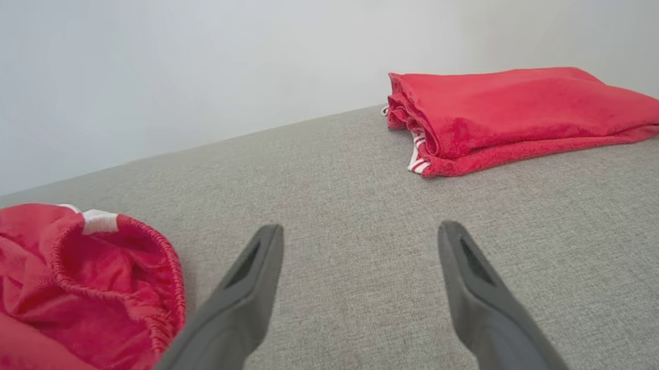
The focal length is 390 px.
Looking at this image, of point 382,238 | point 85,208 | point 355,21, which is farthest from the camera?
point 355,21

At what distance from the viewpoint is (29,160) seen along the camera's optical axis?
2.225ft

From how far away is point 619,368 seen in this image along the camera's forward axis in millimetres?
146

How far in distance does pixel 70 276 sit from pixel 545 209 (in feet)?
0.924

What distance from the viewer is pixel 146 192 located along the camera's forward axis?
375mm

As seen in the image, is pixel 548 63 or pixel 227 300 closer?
pixel 227 300

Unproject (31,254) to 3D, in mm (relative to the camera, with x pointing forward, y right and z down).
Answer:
(248, -182, 43)

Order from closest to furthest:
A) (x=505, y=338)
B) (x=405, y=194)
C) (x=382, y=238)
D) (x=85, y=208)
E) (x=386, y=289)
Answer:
1. (x=505, y=338)
2. (x=386, y=289)
3. (x=382, y=238)
4. (x=405, y=194)
5. (x=85, y=208)

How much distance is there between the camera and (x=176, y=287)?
219 millimetres

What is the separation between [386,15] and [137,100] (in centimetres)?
40.6

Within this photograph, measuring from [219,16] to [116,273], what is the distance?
47.4 centimetres

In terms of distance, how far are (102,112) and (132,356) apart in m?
0.556

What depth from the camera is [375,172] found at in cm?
31.2

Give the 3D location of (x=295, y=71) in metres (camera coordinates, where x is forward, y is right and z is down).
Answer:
(0.637, -0.051, -0.178)

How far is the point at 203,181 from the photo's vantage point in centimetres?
36.9

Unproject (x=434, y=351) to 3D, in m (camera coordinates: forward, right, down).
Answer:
(0.173, 0.050, 0.080)

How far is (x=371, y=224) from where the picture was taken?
256 millimetres

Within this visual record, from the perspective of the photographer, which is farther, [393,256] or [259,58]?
[259,58]

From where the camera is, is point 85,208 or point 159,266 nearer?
point 159,266

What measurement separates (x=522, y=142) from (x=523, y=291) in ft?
0.451

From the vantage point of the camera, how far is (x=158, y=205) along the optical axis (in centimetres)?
34.4

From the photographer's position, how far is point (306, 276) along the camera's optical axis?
230 mm

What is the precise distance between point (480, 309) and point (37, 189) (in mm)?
529
